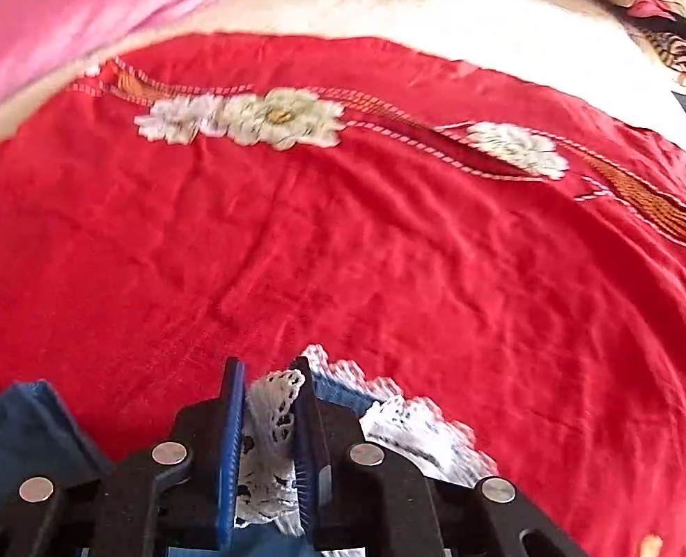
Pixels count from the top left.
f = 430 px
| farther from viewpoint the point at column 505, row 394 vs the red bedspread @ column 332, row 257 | The red bedspread @ column 332, row 257. |
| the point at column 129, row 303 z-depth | 23.9 centimetres. |
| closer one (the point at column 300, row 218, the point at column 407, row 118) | The point at column 300, row 218. |
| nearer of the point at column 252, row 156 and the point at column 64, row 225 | The point at column 64, row 225. |
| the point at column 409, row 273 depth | 27.0 centimetres. |
